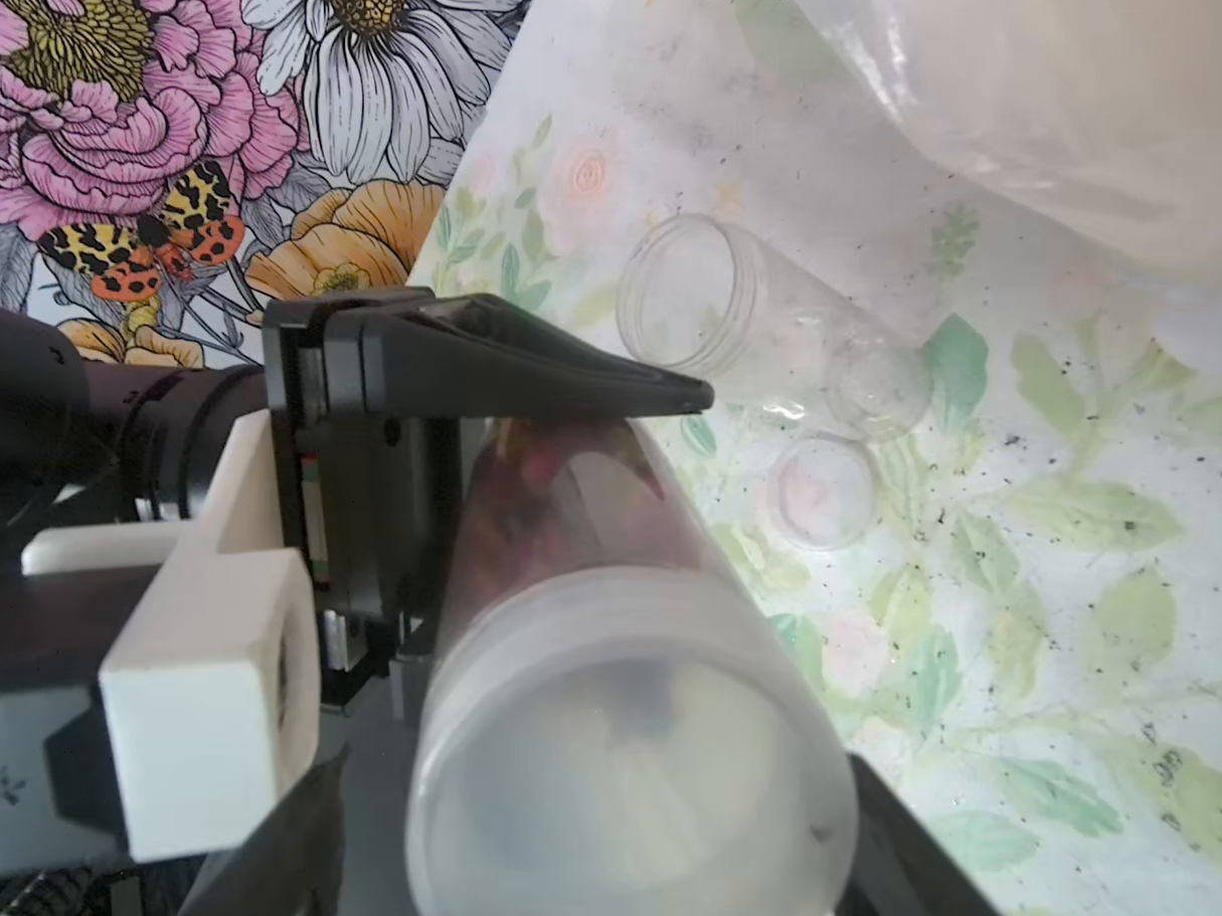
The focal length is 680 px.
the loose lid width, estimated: 6 cm
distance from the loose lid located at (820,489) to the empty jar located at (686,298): 18 cm
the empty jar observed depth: 23 cm
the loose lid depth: 36 cm
